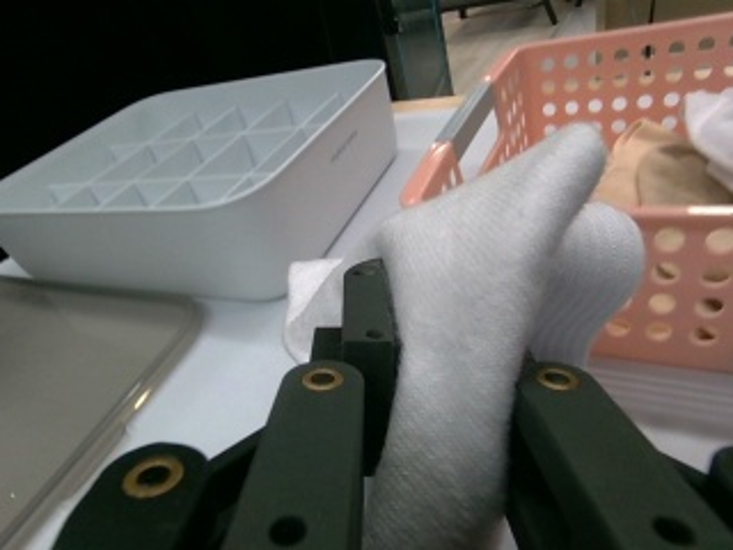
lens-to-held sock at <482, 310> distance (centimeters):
8
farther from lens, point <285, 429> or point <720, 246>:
point <720, 246>
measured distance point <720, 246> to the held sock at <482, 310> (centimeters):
13
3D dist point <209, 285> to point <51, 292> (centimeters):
18
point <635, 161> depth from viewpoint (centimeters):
26
